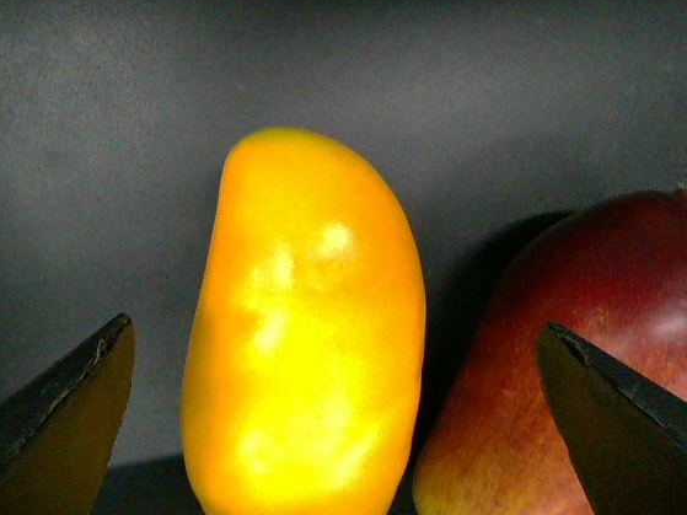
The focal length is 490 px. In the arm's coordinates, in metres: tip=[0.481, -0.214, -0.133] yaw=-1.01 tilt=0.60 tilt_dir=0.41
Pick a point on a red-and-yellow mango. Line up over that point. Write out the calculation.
Red-and-yellow mango: at (503, 392)
Where the gripper would land: (328, 332)
Gap right in the picture ≈ 0.049 m
Gap up in the picture ≈ -0.019 m
Picture right, in the arm's axes = (cos(yaw), sin(yaw)) = (cos(-1.01), sin(-1.01)) = (0.532, -0.847)
Picture up, in the arm's axes = (-sin(yaw), cos(yaw)) = (0.847, 0.532)
Move = gap right × picture right + gap up × picture up = 0.049 × (0.532, -0.847) + (-0.019) × (0.847, 0.532) = (0.010, -0.052) m
Target = tip + move = (0.481, -0.214) + (0.010, -0.052) = (0.491, -0.266) m
Length of the move = √(0.010² + (-0.052)²) = 0.053 m
Lined up before the move (within 0.02 m)? 0.053 ≥ 0.02, so no
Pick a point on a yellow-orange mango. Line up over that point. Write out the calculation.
Yellow-orange mango: at (301, 331)
Where the gripper would land: (328, 332)
Gap right in the picture ≈ -0.006 m
Gap up in the picture ≈ 0.000 m
Picture right, in the arm's axes = (cos(yaw), sin(yaw)) = (cos(-1.01), sin(-1.01)) = (0.532, -0.847)
Picture up, in the arm's axes = (-sin(yaw), cos(yaw)) = (0.847, 0.532)
Move = gap right × picture right + gap up × picture up = -0.006 × (0.532, -0.847) + 0.000 × (0.847, 0.532) = (-0.003, 0.005) m
Target = tip + move = (0.481, -0.214) + (-0.003, 0.005) = (0.478, -0.209) m
Length of the move = √((-0.003)² + 0.005²) = 0.006 m
Lined up before the move (within 0.02 m)? 0.006 < 0.02, so yes
